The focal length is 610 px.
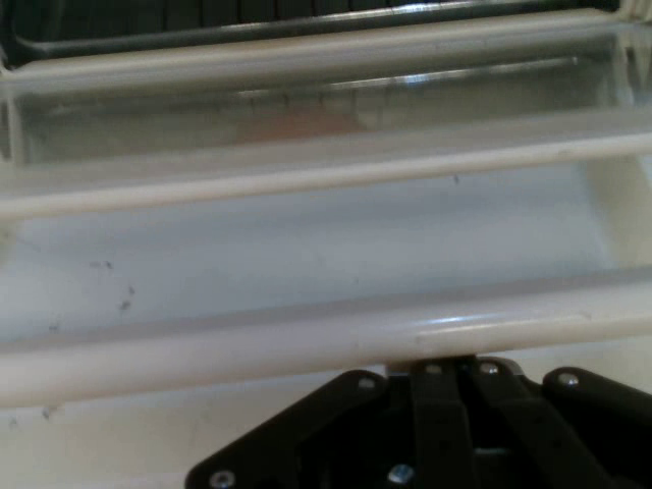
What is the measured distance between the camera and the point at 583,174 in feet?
1.217

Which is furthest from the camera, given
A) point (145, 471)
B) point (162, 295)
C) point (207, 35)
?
point (207, 35)

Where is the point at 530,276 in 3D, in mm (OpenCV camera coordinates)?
(108, 17, 327)

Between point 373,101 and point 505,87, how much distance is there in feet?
0.277

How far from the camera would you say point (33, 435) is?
28.3 centimetres

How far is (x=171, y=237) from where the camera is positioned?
13.90 inches

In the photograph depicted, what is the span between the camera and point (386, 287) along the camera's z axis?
0.327m

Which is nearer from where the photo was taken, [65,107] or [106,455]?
[106,455]

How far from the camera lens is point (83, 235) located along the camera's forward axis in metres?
0.356

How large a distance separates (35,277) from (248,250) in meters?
0.116

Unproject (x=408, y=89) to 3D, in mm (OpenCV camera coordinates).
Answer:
(52, -99, 395)

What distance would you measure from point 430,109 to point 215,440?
0.238 m

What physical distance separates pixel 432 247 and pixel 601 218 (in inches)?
3.85

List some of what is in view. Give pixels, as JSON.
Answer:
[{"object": "glass door", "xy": [307, 246]}, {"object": "cream handle bar", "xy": [307, 341]}]

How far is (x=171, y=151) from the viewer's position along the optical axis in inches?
15.26

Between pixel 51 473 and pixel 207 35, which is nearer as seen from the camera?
pixel 51 473

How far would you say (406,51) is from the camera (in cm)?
37.9

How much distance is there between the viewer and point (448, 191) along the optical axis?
36.7 centimetres
